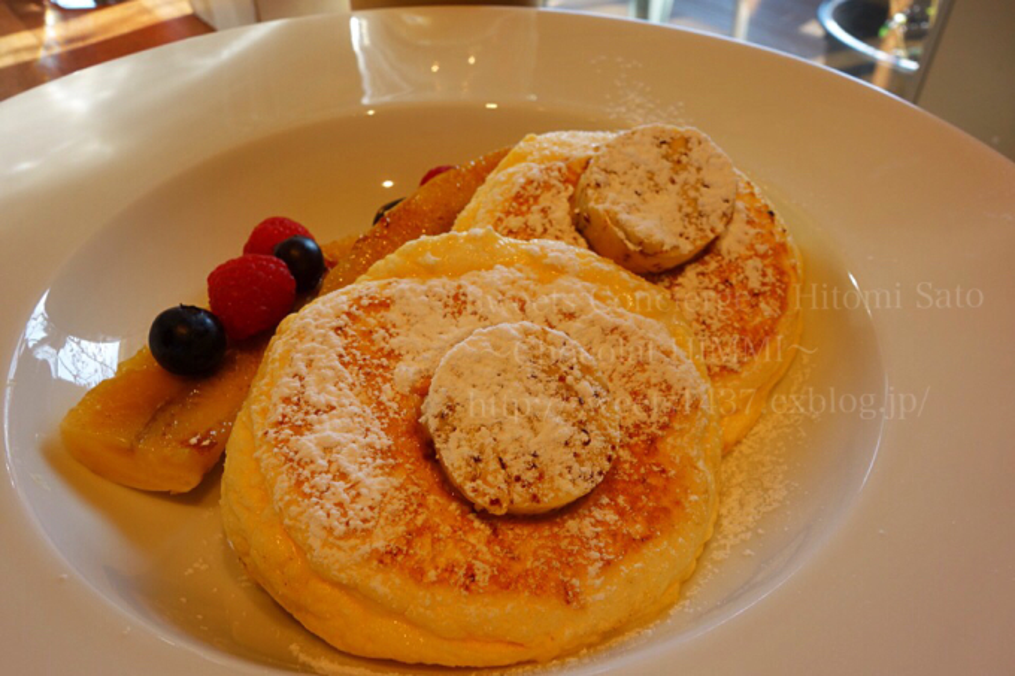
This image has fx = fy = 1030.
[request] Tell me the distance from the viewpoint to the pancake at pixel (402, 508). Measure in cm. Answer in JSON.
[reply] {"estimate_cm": 20.7}
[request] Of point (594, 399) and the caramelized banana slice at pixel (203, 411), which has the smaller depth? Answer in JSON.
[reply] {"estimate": "point (594, 399)"}
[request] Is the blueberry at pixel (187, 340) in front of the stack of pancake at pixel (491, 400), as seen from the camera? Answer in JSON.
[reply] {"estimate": false}
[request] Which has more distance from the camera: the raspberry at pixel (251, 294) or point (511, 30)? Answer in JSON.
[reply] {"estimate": "point (511, 30)"}
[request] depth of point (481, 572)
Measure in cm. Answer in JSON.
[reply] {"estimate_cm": 20.2}
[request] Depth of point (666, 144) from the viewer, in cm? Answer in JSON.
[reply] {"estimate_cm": 26.5}
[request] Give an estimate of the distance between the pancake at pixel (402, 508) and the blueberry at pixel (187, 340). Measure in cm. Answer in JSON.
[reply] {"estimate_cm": 8.2}
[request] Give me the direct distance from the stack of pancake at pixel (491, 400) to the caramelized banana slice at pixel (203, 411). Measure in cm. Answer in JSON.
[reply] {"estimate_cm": 8.2}
